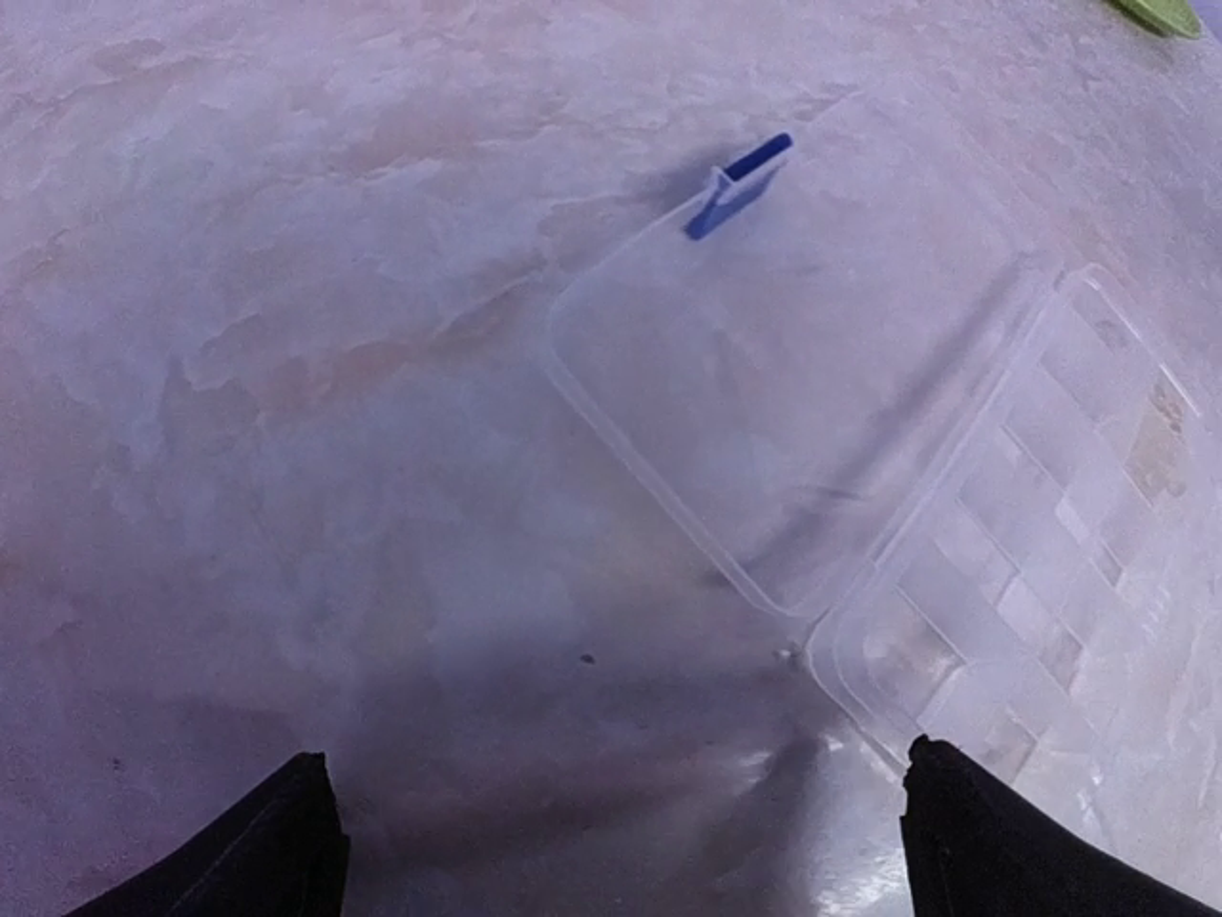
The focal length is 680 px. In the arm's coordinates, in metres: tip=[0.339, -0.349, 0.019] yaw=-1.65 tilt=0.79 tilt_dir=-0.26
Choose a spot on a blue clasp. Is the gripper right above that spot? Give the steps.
Blue clasp: pixel (736, 186)
Spot straight below the gripper: (609, 782)
Gap right in the image ≈ 0.028 m
Gap up in the image ≈ 0.117 m
Image right, in the arm's axes = (cos(yaw), sin(yaw)) = (cos(-1.65), sin(-1.65)) = (-0.079, -0.997)
Image up, in the arm's axes = (-sin(yaw), cos(yaw)) = (0.997, -0.079)
Move = gap right · image right + gap up · image up = 0.028 · (-0.079, -0.997) + 0.117 · (0.997, -0.079) = (0.114, -0.037) m
Goal = tip + move = (0.339, -0.349) + (0.114, -0.037) = (0.453, -0.386) m
Distance to move = √(0.114² + (-0.037)²) = 0.120 m
Lined up (within 0.02 m)? 0.120 ≥ 0.02, so no
